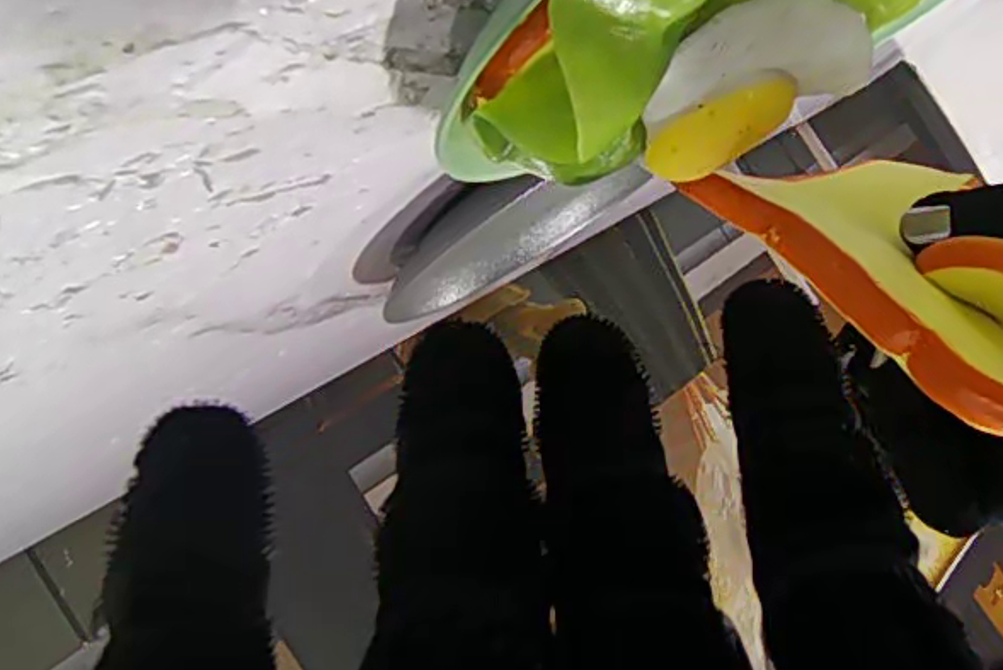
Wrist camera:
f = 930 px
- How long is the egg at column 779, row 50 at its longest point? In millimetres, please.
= 60
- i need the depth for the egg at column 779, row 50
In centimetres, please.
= 22.5
